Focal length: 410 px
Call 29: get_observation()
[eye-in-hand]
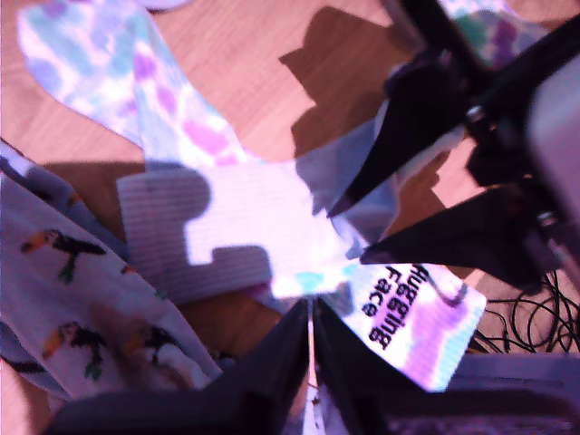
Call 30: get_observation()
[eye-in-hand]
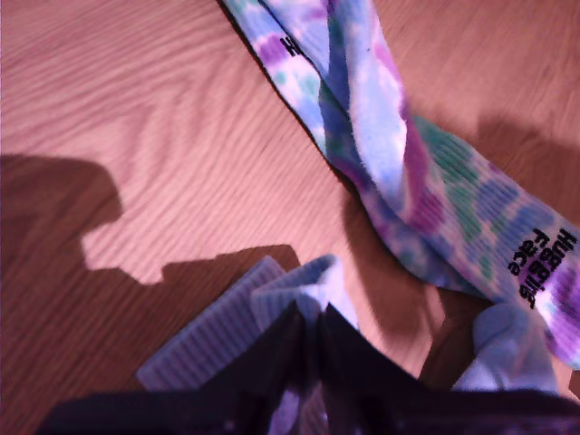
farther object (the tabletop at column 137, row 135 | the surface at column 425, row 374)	the surface at column 425, row 374
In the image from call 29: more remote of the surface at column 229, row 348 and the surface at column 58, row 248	the surface at column 229, row 348
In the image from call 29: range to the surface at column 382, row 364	88 mm
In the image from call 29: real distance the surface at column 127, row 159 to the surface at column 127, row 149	6 mm
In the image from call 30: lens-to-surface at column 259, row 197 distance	204 mm
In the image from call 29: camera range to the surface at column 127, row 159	236 mm
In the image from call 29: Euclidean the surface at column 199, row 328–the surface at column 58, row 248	85 mm
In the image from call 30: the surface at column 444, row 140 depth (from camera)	245 mm
